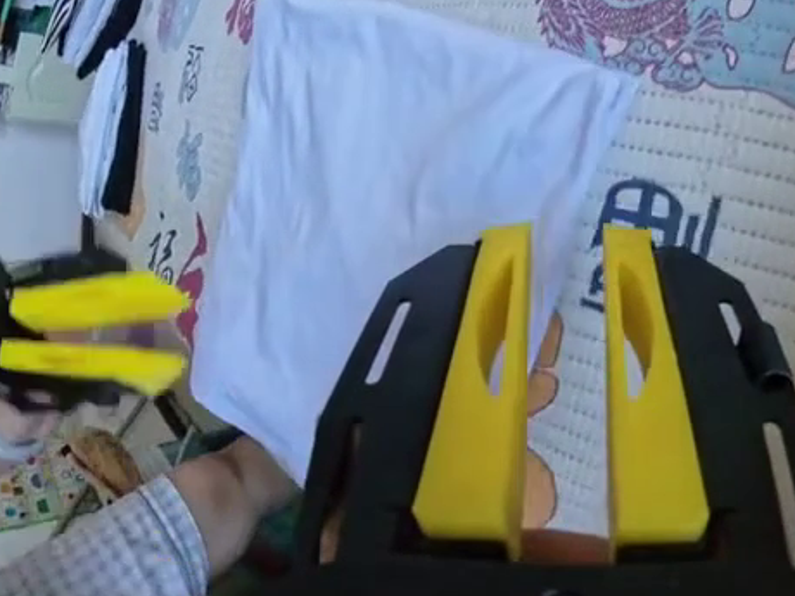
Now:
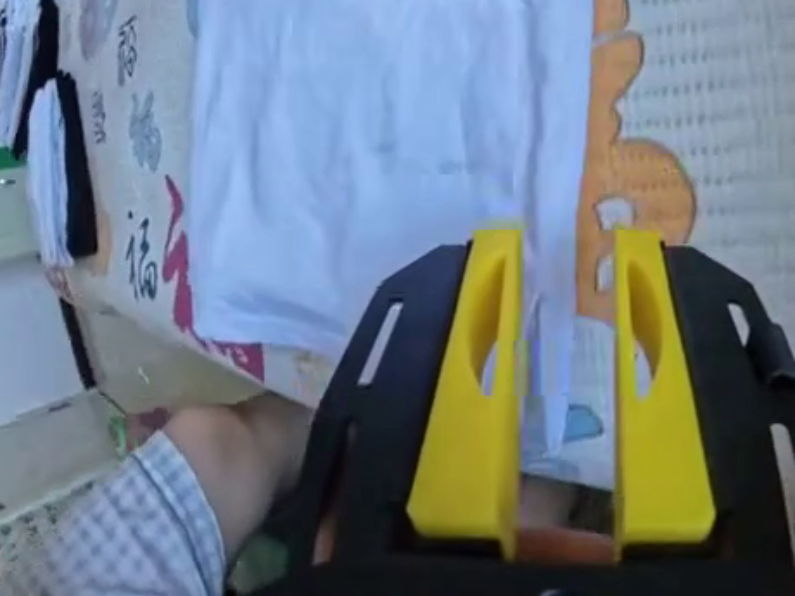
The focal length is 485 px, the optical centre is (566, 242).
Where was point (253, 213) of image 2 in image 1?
[254, 337]
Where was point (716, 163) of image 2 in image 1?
[581, 502]
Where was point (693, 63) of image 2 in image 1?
[591, 431]
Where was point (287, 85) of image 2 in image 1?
[302, 246]
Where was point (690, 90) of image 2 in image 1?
[581, 448]
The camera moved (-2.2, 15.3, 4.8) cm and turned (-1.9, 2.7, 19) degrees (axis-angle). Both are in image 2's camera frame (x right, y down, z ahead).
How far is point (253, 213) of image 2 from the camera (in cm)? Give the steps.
In image 1: (254, 337)
Lens distortion: too large to triangulate
Depth by eye ~ 26.1 cm
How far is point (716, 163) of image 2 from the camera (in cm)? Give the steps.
In image 1: (581, 502)
Lens distortion: too large to triangulate
Depth by eye ~ 19.2 cm
